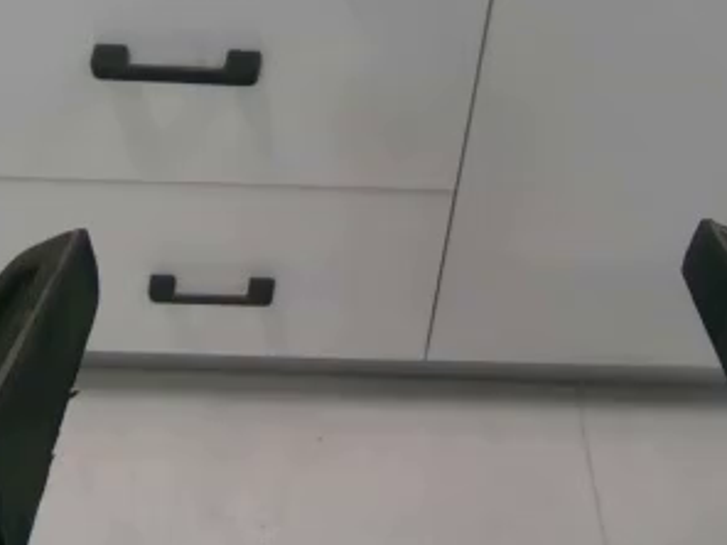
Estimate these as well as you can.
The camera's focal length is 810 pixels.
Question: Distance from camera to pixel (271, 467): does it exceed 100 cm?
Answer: no

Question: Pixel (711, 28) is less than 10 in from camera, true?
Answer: no

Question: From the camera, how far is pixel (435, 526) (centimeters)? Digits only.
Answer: 76.9

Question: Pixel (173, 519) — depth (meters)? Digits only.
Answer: 0.752

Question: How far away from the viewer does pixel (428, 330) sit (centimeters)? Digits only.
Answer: 71.6

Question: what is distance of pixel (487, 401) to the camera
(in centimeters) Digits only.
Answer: 85.8

